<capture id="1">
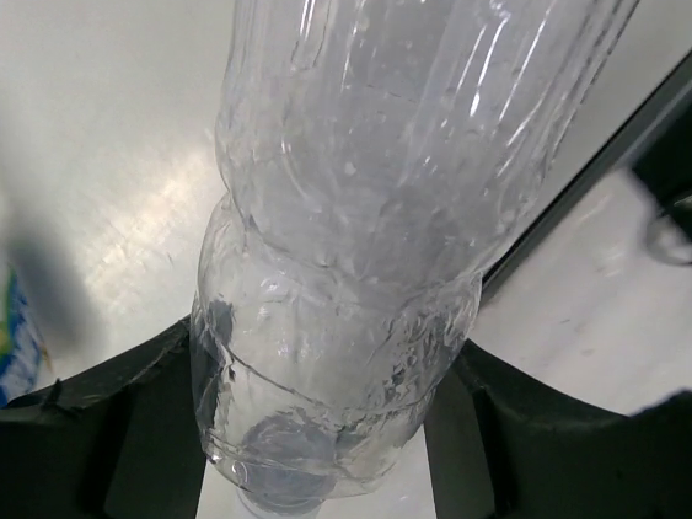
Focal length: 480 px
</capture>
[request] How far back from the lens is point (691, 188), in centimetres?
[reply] approximately 29.7cm
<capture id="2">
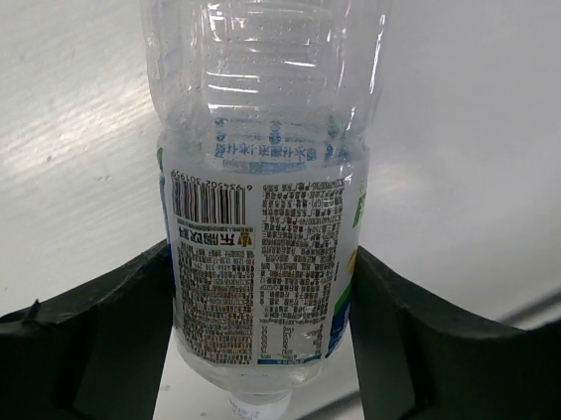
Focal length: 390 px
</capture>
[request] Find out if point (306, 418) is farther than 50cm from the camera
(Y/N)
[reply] N
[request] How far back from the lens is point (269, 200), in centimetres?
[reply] approximately 10.4cm
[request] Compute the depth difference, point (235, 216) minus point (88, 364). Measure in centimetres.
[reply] approximately 2.9cm
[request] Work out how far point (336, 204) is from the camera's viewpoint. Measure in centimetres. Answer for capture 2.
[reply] approximately 10.9cm
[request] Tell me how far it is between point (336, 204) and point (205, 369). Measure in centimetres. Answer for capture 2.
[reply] approximately 7.1cm
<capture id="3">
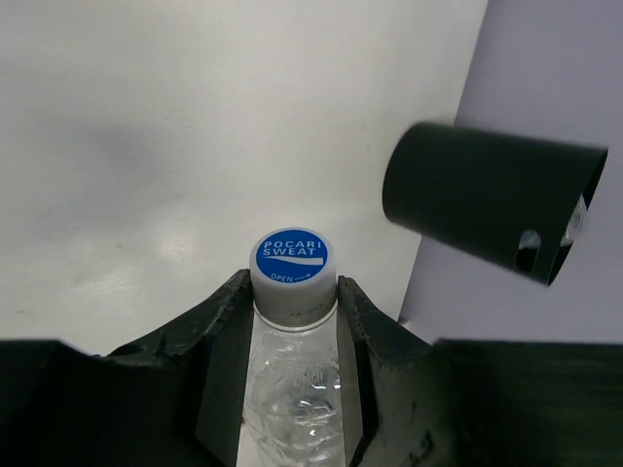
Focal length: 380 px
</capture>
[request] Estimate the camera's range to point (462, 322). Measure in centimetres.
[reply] approximately 79.1cm
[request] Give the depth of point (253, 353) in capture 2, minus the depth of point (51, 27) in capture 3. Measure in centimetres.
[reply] -9.6cm
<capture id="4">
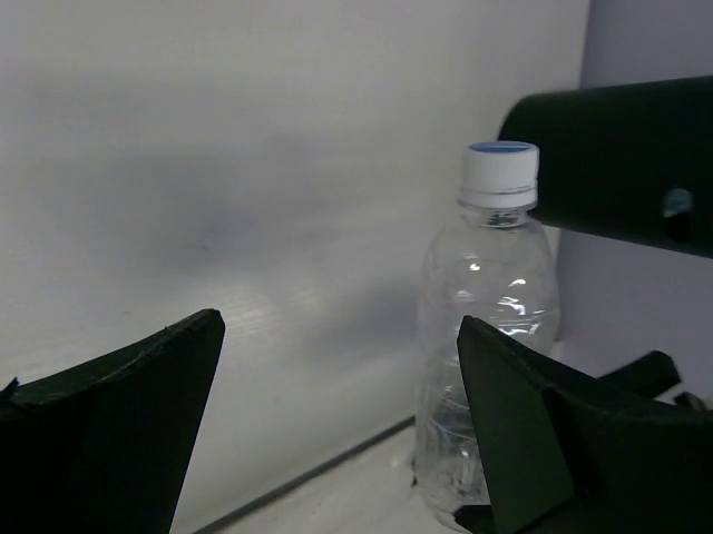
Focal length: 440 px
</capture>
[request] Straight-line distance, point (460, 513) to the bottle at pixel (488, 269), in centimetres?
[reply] approximately 12.8cm
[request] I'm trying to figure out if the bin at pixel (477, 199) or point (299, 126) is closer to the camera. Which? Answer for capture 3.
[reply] point (299, 126)
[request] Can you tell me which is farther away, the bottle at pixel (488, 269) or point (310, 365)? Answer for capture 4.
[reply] point (310, 365)
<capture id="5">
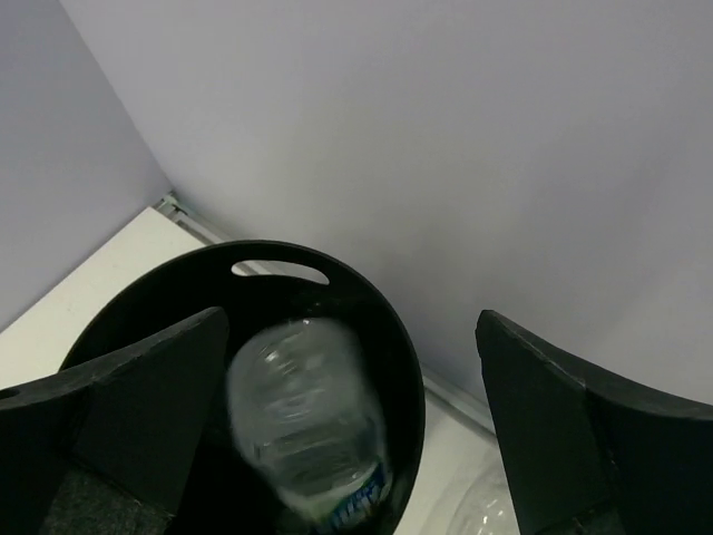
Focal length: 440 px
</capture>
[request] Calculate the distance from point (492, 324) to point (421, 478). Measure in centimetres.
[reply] approximately 34.7cm
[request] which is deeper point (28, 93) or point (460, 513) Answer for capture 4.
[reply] point (28, 93)
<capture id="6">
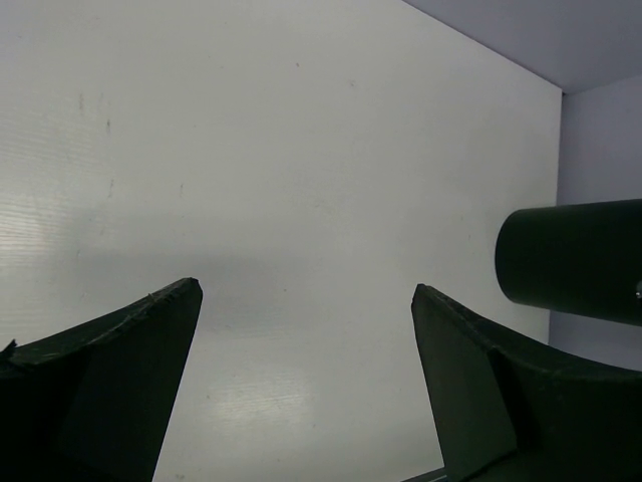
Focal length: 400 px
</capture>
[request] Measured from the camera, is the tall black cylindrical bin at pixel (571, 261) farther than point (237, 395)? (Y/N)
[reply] Y
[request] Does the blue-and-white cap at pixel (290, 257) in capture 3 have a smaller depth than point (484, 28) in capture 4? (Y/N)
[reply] Y
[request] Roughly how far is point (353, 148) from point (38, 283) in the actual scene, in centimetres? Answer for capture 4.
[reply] approximately 28.3cm
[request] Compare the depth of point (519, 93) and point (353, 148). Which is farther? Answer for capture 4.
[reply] point (519, 93)
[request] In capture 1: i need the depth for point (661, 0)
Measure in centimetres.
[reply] approximately 27.4cm
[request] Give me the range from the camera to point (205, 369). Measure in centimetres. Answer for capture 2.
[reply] approximately 12.9cm
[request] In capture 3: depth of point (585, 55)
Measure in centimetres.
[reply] approximately 59.6cm
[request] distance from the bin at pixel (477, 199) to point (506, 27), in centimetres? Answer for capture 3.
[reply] approximately 37.6cm
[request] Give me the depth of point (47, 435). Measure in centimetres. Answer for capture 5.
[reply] approximately 6.8cm
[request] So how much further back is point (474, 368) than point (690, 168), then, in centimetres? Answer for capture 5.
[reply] approximately 25.5cm
